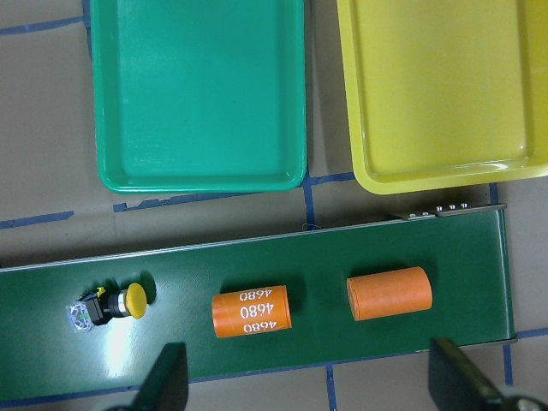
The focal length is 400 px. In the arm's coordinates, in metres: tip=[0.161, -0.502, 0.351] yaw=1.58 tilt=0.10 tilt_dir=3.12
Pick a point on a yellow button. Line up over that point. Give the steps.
Yellow button: pixel (135, 297)
Spot straight below the gripper: (286, 254)
Error right in the image ≈ -0.168 m
Error up in the image ≈ -0.043 m
Image right, in the arm's axes = (cos(yaw), sin(yaw)) = (cos(1.58), sin(1.58)) = (-0.009, 1.000)
Image up, in the arm's axes = (-sin(yaw), cos(yaw)) = (-1.000, -0.009)
Move = error right * image right + error up * image up = -0.168 * (-0.009, 1.000) + (-0.043) * (-1.000, -0.009) = (0.045, -0.168) m
Goal = tip + move = (0.161, -0.502) + (0.045, -0.168) = (0.206, -0.670) m
Length of the move = sqrt(0.045^2 + (-0.168)^2) = 0.174 m
Lined up before the move (within 0.02 m)? 0.174 >= 0.02, so no
